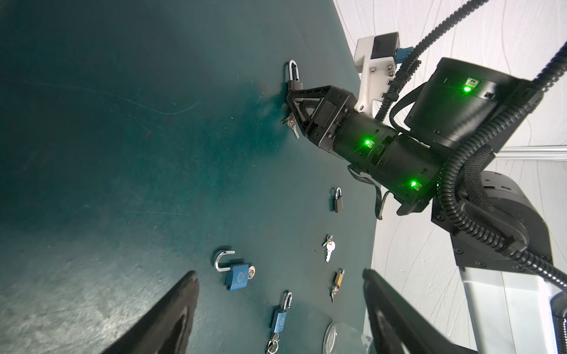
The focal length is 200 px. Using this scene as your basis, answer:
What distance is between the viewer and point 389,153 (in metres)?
0.202

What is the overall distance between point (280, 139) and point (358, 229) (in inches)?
17.17

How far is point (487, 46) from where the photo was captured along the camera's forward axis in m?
0.421

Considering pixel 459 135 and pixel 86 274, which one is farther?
pixel 459 135

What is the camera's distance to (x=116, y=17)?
0.143 metres

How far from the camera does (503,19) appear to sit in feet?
1.231

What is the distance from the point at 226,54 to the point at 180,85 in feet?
0.218

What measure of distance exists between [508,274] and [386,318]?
0.534ft

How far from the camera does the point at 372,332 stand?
8.9 cm

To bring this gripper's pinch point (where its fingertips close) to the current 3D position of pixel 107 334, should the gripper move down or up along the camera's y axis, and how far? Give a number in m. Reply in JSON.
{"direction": "down", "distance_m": 0.061}

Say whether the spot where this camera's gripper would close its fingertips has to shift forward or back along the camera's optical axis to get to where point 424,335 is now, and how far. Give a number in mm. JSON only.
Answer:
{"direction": "back", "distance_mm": 30}

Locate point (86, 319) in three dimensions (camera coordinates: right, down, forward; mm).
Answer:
(-132, 96, 135)

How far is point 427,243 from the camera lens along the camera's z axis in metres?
0.708

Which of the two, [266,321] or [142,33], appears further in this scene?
[266,321]

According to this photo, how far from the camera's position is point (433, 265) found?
0.678 meters

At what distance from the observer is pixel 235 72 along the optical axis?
0.226m

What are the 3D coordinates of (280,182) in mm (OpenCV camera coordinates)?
(1, 17, 297)

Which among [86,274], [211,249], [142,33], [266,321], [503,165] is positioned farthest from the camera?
[503,165]

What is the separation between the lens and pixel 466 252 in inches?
6.66

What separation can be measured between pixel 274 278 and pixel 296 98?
0.249m

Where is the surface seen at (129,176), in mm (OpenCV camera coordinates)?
(-114, 5, 152)

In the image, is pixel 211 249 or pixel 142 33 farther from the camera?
pixel 211 249

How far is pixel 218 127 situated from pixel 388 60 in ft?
0.672

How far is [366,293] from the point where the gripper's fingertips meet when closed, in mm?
44

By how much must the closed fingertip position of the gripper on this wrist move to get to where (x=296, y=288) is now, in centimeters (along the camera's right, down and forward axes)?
(3.0, 14.1, 24.7)

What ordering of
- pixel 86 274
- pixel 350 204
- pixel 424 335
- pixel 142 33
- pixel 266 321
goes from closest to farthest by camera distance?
pixel 424 335
pixel 86 274
pixel 142 33
pixel 266 321
pixel 350 204

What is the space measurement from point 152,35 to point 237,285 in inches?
9.40
